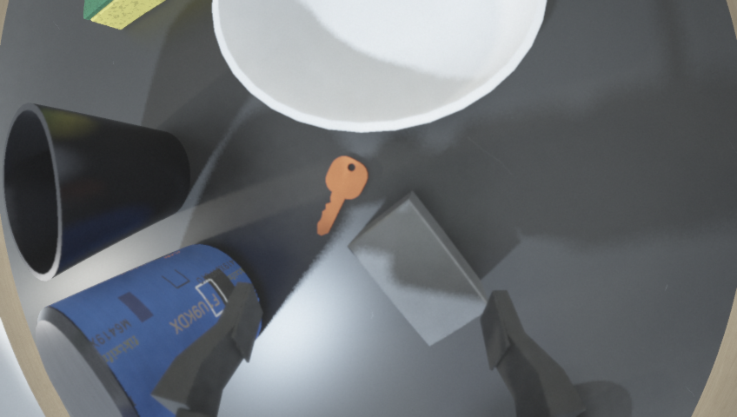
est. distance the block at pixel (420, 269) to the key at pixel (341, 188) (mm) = 56
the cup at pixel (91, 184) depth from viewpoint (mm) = 100
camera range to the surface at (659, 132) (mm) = 128
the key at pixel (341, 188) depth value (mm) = 160
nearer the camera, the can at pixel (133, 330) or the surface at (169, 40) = can at pixel (133, 330)
